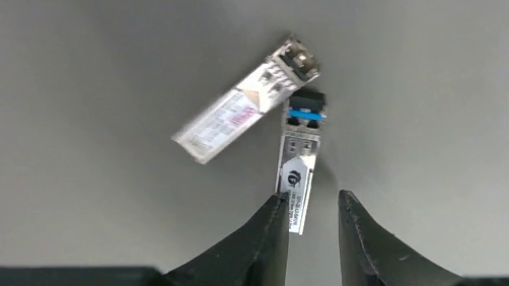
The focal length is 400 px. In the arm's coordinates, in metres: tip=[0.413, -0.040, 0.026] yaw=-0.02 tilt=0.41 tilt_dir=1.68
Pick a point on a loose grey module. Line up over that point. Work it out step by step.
Loose grey module: pixel (298, 170)
Spot straight below the gripper: (314, 187)
Gap right in the image: about -0.005 m
Gap up in the image: about 0.012 m
Image right, in the arm's axes = (cos(yaw), sin(yaw)) = (cos(-0.02), sin(-0.02)) = (1.000, -0.020)
Image up, in the arm's axes = (-sin(yaw), cos(yaw)) = (0.020, 1.000)
Move = gap right * image right + gap up * image up = -0.005 * (1.000, -0.020) + 0.012 * (0.020, 1.000) = (-0.005, 0.012) m
New position = tip + move = (0.413, -0.040) + (-0.005, 0.012) = (0.408, -0.028) m
Length of the move = sqrt((-0.005)^2 + 0.012^2) = 0.013 m
Lined up already (within 0.02 m)? 0.013 < 0.02, so yes
